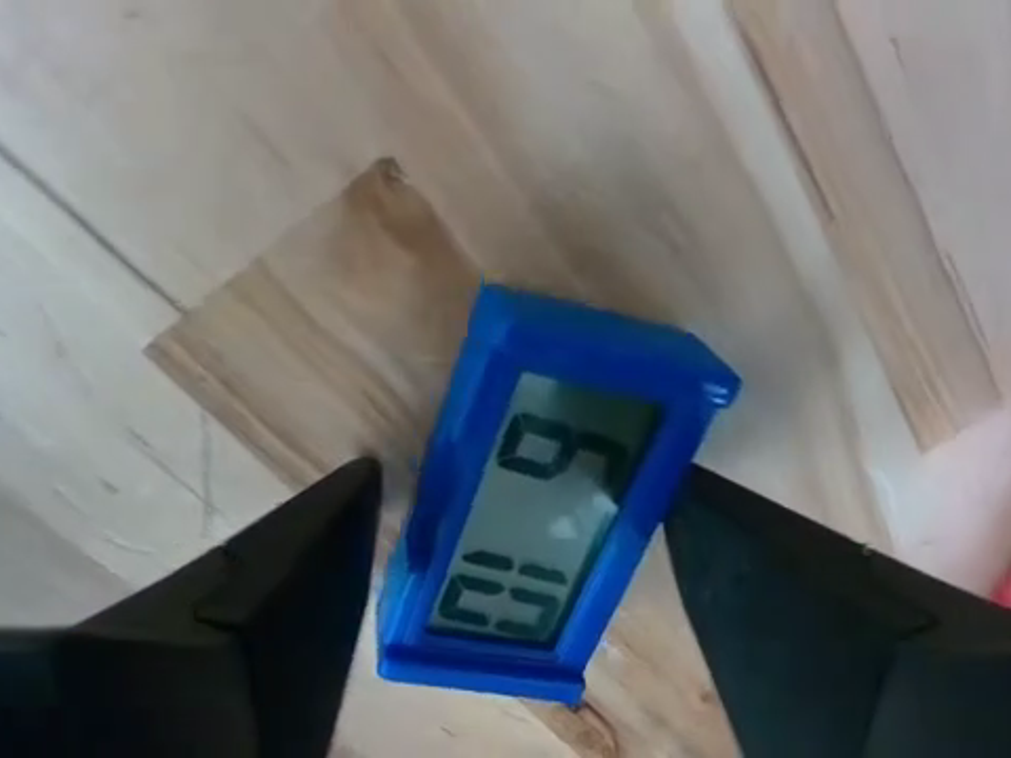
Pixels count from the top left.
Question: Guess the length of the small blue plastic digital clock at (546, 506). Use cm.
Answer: approx. 5.5 cm

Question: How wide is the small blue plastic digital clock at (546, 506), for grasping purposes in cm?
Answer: approx. 3.2 cm

